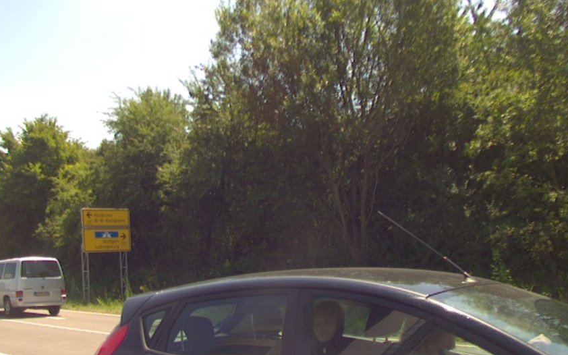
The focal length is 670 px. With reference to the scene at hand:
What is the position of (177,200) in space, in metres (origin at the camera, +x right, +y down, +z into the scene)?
(-4.76, 0.96, 29.85)

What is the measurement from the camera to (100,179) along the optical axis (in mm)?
32561

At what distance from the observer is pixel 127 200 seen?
100 feet

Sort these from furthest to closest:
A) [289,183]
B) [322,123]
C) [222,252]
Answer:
[222,252] → [289,183] → [322,123]

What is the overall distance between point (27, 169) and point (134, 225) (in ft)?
33.8

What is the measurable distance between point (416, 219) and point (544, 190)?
4.20 metres

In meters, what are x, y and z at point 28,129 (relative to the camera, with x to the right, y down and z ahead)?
(-16.09, -3.04, 41.49)

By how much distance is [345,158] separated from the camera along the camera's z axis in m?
23.1

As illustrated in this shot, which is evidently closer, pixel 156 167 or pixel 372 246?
pixel 372 246

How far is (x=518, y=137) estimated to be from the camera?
21.6 metres

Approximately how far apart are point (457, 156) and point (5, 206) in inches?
1254

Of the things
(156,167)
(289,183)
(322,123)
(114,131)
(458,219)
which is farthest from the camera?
(114,131)

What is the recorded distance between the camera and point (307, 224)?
25.0 metres

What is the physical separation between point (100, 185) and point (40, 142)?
1238 cm

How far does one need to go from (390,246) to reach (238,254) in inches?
315

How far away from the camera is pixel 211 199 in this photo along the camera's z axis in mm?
28283

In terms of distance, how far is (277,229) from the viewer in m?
26.0

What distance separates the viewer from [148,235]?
104ft

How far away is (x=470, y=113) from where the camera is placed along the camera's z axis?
74.2 ft

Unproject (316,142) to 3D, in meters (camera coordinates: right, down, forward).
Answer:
(1.02, -1.11, 23.32)

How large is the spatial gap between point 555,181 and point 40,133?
31389 mm

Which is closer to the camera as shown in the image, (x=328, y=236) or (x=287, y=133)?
(x=287, y=133)

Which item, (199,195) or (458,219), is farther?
(199,195)
